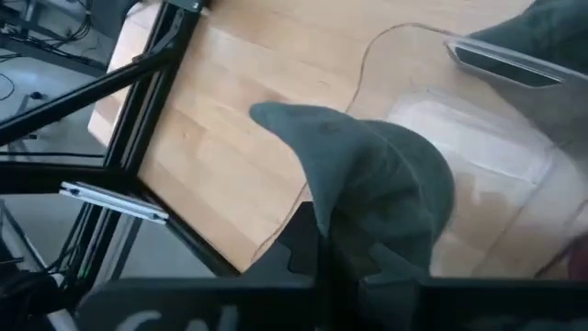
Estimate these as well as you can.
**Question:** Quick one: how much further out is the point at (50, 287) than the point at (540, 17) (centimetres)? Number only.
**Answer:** 30.4

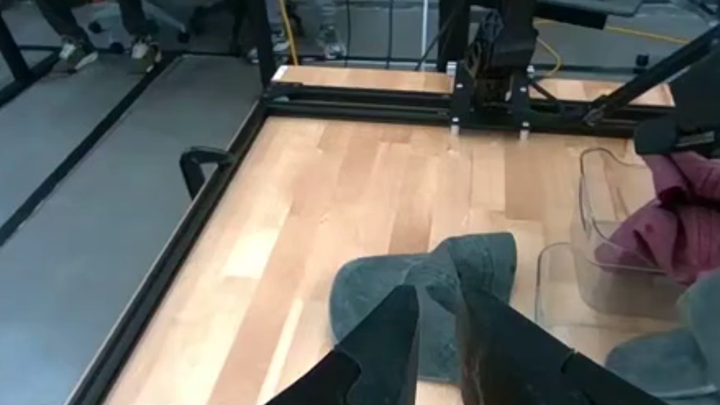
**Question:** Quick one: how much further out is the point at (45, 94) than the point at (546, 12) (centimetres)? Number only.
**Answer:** 165.9

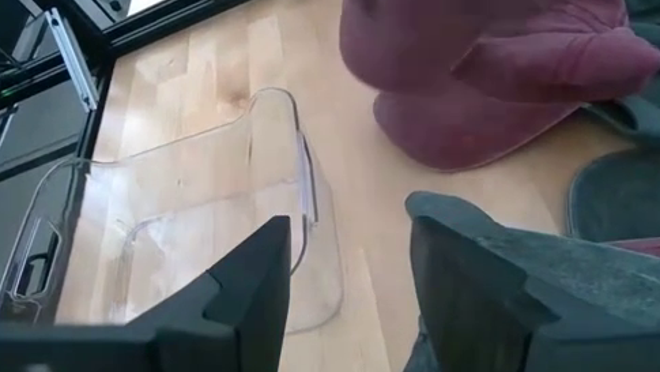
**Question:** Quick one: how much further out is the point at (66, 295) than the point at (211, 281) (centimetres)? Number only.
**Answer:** 37.5

